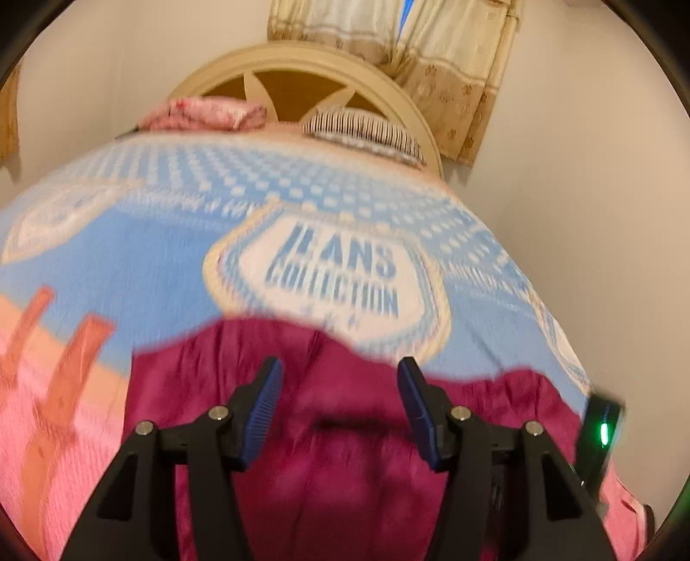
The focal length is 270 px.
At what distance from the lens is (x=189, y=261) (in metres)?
0.282

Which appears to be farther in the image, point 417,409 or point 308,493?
point 308,493

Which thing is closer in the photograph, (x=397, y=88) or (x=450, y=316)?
(x=450, y=316)

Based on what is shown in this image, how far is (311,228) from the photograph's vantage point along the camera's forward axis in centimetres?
40.8

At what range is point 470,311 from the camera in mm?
355

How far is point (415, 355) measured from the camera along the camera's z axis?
0.883ft

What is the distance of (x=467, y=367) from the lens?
274 mm

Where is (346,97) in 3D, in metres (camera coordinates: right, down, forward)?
(0.051, -1.048, 1.121)

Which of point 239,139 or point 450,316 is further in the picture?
point 239,139

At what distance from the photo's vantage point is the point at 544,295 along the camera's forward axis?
45.03 inches

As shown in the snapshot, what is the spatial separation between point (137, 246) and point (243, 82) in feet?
4.510

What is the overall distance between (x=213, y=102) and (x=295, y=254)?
98.2 cm

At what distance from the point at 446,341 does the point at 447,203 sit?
62.0 cm

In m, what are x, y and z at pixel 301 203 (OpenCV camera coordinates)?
(-0.066, -0.169, 0.467)

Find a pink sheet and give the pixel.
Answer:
(56, 409)

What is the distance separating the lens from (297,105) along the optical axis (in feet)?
3.797

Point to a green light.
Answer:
(603, 431)

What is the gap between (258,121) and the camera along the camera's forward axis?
3.251 feet

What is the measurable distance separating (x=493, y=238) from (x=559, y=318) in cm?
82.2
